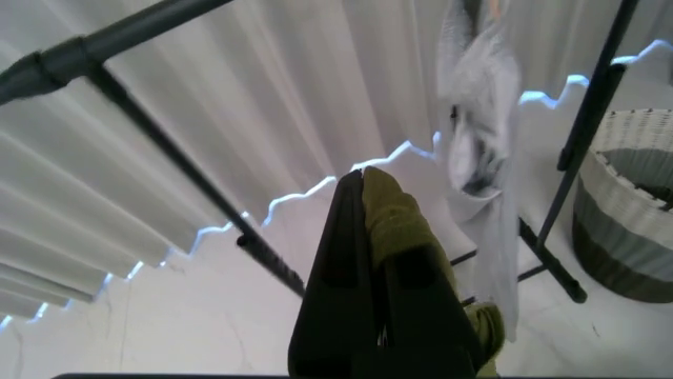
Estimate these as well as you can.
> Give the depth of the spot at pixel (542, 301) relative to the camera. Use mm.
Approximately 1095 mm
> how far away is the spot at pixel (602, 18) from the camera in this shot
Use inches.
Approximately 50.1 in
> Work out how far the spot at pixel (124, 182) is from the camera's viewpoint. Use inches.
Approximately 49.8 in
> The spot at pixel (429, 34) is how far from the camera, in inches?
Approximately 45.1 in
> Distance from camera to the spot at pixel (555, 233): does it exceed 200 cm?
No
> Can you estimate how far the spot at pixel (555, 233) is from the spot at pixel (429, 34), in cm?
Approximately 82.2 cm
